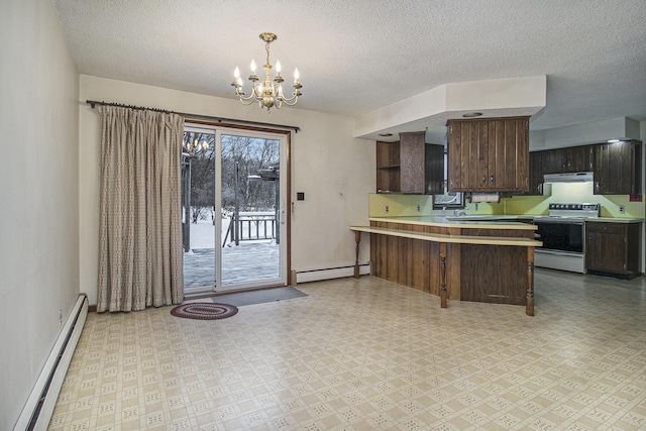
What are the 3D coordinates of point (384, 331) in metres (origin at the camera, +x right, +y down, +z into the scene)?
(0.59, 1.11, 3.32)

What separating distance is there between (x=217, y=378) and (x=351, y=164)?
160 inches

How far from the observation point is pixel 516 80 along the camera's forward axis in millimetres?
3850

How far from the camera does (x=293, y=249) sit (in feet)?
17.0

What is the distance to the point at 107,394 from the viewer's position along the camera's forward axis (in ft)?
7.27

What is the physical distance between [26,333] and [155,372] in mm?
952

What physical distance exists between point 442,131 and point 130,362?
4.92 meters

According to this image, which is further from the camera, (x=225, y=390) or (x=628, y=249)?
(x=628, y=249)

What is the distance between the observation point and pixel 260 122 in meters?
4.84

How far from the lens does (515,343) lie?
304cm

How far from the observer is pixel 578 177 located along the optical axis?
628 cm

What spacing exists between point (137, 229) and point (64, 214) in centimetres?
104

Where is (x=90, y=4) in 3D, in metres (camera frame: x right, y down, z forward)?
(-1.67, -1.52, 2.49)

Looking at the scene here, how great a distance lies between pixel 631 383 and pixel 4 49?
4075 millimetres

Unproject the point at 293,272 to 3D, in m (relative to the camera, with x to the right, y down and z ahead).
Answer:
(-0.45, 0.85, 5.17)

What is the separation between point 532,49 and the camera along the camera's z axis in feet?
10.3

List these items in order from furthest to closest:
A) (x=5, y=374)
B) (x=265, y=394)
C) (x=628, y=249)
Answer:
(x=628, y=249) > (x=265, y=394) > (x=5, y=374)

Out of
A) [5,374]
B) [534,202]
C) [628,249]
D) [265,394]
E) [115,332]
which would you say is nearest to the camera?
[5,374]

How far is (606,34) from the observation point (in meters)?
2.85

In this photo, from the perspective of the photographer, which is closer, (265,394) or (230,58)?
(265,394)

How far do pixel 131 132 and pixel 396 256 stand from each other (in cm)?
397

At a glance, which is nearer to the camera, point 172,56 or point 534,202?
point 172,56

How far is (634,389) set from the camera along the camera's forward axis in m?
2.31
